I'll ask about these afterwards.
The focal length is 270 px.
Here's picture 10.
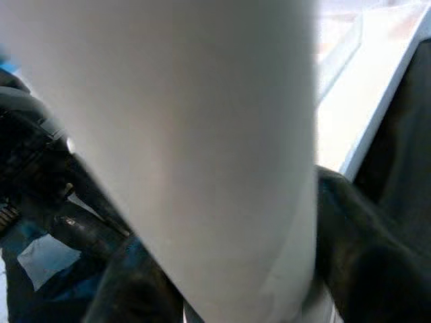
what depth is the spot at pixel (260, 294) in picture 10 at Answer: Around 5.9 centimetres.
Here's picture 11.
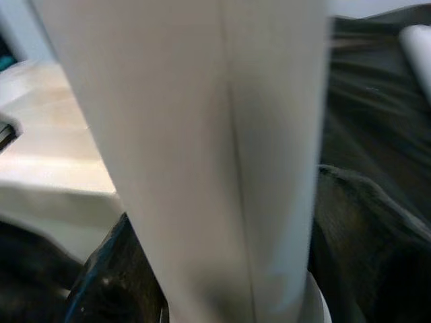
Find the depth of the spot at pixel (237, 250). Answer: 5.6 centimetres, roughly.
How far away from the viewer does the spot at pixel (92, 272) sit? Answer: It's roughly 5.6 centimetres from the lens.
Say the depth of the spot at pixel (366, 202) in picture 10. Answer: 6.4 centimetres from the camera.
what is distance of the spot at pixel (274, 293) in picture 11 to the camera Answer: About 6.2 centimetres from the camera.
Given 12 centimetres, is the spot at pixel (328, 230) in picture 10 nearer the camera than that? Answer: Yep
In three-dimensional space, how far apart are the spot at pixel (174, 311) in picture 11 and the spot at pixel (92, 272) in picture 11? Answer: My estimate is 2.3 centimetres.
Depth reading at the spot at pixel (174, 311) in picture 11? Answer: Close to 6.5 centimetres.
